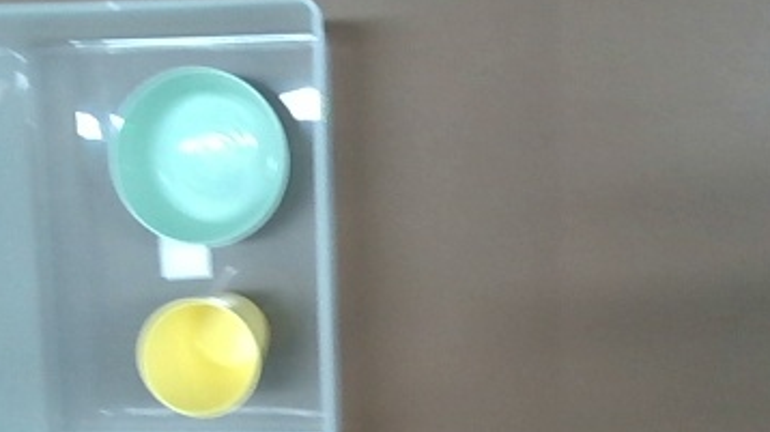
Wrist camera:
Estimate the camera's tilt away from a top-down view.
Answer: Approx. 6 degrees.
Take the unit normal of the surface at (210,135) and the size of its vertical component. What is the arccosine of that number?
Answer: Approx. 0 degrees.
